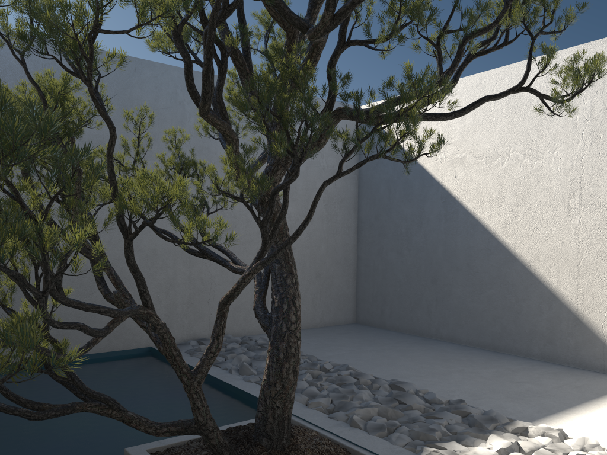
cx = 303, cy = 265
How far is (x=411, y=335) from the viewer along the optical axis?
593 centimetres

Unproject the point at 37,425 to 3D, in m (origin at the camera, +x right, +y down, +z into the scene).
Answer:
(-1.58, 0.95, 3.11)

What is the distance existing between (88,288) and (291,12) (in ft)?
12.3

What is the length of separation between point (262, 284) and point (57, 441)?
1.48 metres

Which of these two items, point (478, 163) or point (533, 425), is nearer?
point (533, 425)

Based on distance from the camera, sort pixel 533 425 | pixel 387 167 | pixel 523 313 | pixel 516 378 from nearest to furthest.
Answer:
pixel 533 425, pixel 516 378, pixel 523 313, pixel 387 167

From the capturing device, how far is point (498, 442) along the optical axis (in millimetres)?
2711

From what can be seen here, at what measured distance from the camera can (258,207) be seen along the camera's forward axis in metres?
1.93

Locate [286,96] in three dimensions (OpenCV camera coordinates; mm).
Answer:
(-59, -572, 1772)

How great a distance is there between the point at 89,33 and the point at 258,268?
3.15 feet

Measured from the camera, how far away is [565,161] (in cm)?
456

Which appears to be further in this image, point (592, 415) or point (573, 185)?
point (573, 185)

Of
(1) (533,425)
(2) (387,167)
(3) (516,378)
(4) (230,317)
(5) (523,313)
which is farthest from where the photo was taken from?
(2) (387,167)

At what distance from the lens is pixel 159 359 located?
4807mm

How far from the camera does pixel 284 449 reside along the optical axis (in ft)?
8.05

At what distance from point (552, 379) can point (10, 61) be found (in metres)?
5.07

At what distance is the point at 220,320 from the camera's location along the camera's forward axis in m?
2.18

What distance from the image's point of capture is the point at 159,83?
16.6 ft

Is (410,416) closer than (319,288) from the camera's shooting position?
Yes

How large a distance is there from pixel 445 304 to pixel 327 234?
5.46 feet

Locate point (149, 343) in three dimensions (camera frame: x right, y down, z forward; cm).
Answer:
(-151, 76, 512)

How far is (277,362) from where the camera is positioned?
94.0 inches

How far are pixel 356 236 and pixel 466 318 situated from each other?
1.87m
